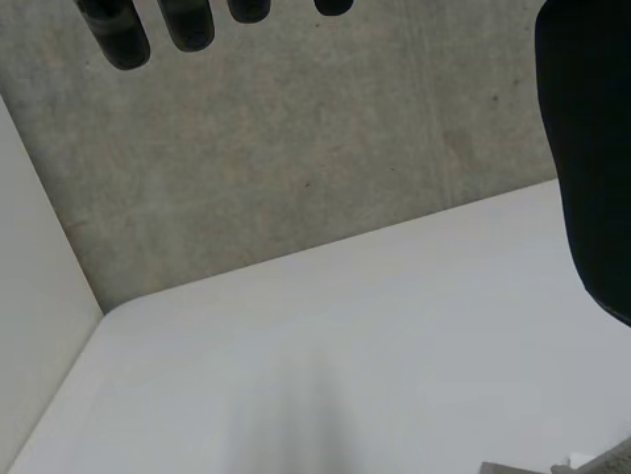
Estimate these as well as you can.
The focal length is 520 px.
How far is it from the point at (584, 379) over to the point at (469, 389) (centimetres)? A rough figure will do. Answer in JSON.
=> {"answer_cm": 9}
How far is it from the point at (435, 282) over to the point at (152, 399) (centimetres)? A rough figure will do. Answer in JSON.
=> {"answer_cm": 34}
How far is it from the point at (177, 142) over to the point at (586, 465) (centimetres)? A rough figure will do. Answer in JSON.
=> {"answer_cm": 63}
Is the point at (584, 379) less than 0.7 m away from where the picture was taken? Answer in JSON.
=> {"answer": true}
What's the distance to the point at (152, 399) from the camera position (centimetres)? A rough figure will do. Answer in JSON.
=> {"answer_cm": 57}
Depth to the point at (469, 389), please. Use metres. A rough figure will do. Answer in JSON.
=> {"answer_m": 0.44}
